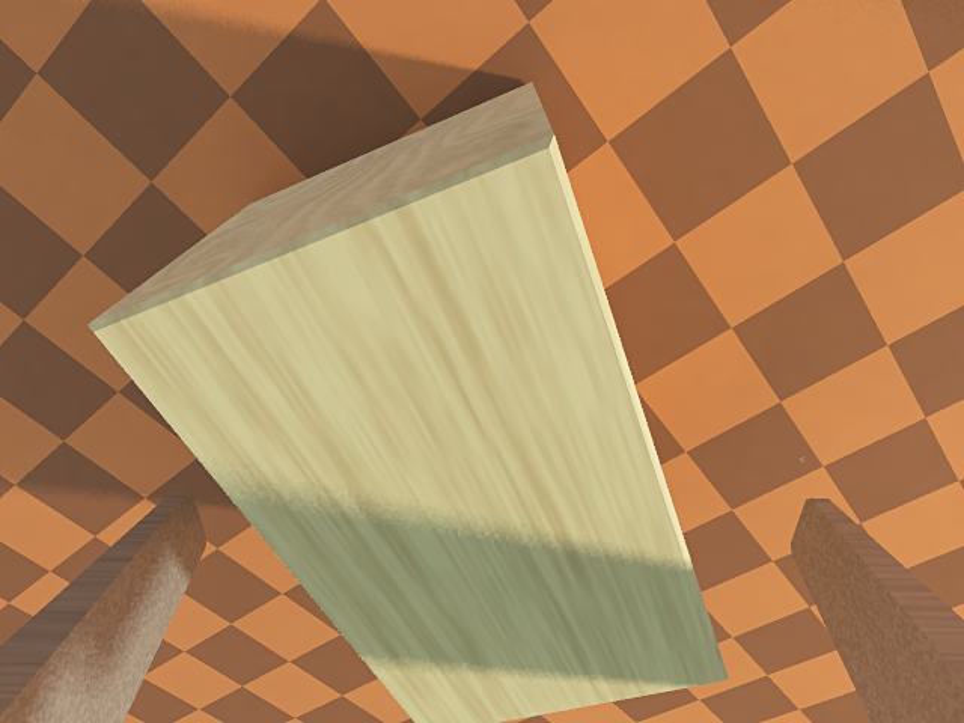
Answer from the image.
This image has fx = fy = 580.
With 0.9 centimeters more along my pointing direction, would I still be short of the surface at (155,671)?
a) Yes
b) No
a
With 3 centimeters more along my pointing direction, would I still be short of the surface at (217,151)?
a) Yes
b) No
b
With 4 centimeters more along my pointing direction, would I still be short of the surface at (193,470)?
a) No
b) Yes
a
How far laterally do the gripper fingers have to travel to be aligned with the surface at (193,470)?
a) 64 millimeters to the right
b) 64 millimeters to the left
b
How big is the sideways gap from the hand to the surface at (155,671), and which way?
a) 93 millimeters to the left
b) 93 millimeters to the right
a
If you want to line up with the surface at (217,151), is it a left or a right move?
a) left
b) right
a
